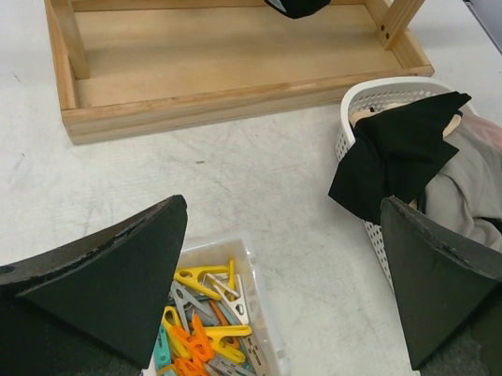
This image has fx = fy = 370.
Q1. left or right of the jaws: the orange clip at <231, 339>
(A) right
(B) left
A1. (B) left

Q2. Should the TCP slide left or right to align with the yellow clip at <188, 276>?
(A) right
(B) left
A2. (B) left

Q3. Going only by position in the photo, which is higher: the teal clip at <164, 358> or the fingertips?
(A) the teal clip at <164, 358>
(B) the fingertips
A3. (B) the fingertips

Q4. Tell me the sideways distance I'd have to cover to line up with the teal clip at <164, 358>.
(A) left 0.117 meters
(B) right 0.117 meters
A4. (A) left 0.117 meters

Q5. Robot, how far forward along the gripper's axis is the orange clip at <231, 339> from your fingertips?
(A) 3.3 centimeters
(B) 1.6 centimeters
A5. (B) 1.6 centimeters

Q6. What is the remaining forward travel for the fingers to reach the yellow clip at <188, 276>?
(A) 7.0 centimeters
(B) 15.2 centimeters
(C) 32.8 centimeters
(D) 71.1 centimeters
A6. (A) 7.0 centimeters

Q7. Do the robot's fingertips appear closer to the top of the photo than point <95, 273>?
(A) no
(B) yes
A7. (B) yes

